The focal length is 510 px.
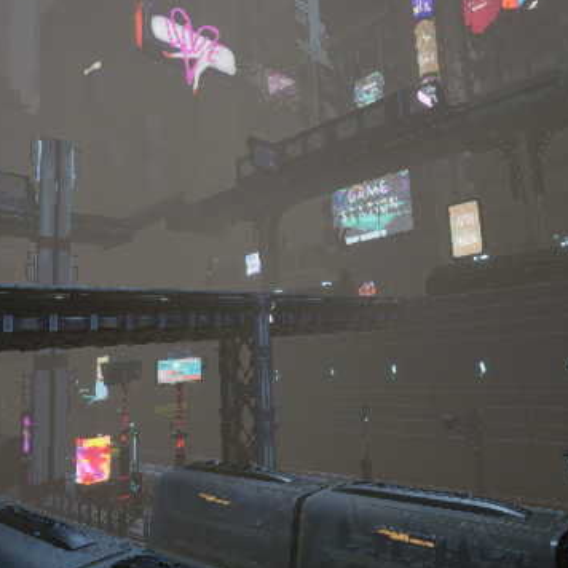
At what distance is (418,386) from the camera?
33.5 m

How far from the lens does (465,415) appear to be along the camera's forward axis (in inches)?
1129

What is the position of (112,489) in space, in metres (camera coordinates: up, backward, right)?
(-14.27, -39.50, -11.60)

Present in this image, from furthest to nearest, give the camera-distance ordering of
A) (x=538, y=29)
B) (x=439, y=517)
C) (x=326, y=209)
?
1. (x=326, y=209)
2. (x=538, y=29)
3. (x=439, y=517)

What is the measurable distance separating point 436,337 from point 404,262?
17178 millimetres

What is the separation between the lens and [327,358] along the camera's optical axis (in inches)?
1545

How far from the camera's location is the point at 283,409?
42.5m

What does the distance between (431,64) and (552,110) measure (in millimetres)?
30236

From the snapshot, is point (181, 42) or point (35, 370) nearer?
point (35, 370)

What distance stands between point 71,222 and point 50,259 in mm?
4181

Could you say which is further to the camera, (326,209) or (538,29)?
(326,209)

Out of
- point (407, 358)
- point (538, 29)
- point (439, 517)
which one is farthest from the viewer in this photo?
point (538, 29)

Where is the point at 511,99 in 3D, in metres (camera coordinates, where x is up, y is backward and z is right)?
(11.69, -29.73, 14.34)

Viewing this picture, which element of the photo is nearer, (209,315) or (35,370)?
(209,315)

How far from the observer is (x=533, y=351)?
27.8 m

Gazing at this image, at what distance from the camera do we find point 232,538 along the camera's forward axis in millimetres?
21389

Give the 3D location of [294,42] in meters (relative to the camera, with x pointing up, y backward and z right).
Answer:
(31.77, -65.89, 1.58)

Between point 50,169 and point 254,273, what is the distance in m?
30.4

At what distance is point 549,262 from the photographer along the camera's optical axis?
27609 millimetres

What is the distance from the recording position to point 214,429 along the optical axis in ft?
160

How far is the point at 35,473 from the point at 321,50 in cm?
5798

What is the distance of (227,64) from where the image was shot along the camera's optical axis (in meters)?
73.1

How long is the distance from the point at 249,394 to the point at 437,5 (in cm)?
4076
